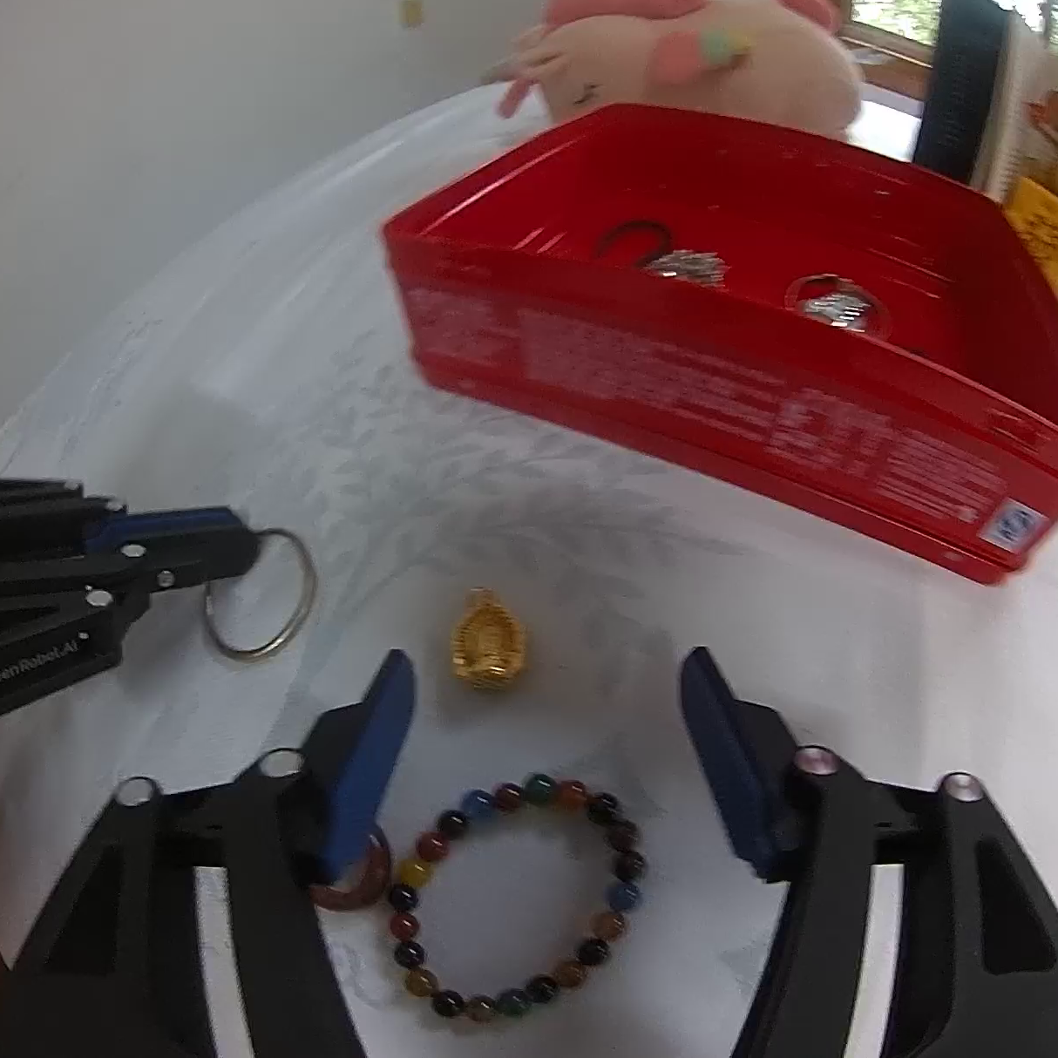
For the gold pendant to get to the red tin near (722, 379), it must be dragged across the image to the right.
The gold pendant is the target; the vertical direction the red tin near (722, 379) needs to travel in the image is down.
